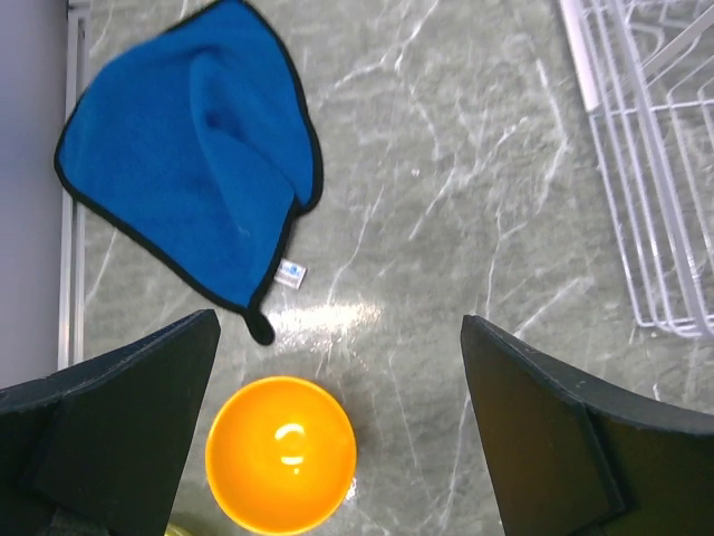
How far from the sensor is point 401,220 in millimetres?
409

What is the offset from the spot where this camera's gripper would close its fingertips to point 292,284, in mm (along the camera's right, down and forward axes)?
(-51, -6, 251)

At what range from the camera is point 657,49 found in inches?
16.97

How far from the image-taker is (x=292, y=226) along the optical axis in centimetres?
41.2

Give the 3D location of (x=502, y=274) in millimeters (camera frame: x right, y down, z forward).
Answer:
(133, 3, 396)

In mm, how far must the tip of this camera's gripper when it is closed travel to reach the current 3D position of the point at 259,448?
250

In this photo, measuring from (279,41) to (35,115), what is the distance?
10.26 inches

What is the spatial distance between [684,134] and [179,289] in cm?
50.2

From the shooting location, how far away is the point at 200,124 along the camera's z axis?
38.4cm

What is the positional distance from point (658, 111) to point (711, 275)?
164 millimetres

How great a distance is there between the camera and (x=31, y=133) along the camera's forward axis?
0.432m

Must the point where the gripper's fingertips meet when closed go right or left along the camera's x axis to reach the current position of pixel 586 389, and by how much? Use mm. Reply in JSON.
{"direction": "right", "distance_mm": 50}

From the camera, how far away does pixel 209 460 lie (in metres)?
0.319

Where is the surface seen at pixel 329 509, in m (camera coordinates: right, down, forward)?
(-0.019, 0.171, 0.311)

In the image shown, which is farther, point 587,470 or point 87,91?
point 87,91

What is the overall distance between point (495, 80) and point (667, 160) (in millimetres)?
179

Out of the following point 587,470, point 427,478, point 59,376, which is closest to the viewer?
point 587,470

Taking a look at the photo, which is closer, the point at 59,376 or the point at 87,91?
the point at 59,376

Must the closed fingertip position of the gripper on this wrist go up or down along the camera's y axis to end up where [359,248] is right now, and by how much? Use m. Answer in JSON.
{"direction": "up", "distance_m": 0.038}

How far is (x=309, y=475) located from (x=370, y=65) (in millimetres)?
387

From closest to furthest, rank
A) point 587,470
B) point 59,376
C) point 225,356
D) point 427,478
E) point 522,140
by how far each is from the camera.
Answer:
1. point 587,470
2. point 59,376
3. point 427,478
4. point 225,356
5. point 522,140

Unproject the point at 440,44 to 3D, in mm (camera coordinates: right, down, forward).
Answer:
(86, -231, 443)

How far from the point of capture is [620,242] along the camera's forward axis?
391 mm

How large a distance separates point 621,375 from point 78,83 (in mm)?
618

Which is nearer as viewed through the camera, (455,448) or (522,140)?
(455,448)

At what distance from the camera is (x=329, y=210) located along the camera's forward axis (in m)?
0.413

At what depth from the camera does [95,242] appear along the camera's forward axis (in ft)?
1.367
